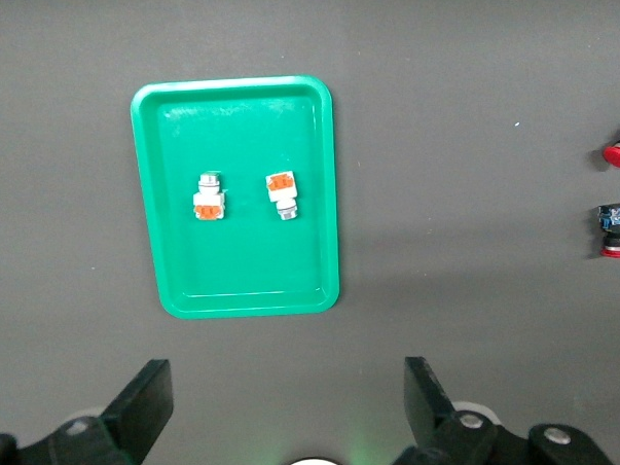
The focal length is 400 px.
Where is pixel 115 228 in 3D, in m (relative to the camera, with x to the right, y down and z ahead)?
(-0.287, -0.005, 0.589)

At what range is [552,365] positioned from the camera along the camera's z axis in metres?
0.643

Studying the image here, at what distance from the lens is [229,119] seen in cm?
55.0

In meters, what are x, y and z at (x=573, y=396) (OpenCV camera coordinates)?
(0.442, 0.276, 0.658)

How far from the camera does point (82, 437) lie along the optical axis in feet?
0.333

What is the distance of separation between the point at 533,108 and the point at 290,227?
37.8cm

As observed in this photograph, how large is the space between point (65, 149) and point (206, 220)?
0.218m

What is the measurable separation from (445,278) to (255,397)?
36.5 centimetres

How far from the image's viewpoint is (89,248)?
597 mm

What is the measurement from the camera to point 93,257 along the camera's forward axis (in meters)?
0.601

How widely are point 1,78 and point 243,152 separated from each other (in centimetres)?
33.6

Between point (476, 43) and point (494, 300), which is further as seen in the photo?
point (494, 300)

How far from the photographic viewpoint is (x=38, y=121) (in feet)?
1.811

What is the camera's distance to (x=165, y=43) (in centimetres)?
52.7

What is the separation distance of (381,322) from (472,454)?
1.790 ft

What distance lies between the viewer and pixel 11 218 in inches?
23.06

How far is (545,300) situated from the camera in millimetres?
615

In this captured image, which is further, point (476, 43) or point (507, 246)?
point (507, 246)

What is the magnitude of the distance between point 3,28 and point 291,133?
39.7cm

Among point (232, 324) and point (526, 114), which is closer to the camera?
point (526, 114)

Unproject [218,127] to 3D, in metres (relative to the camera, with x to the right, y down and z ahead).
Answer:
(-0.127, -0.146, 0.553)
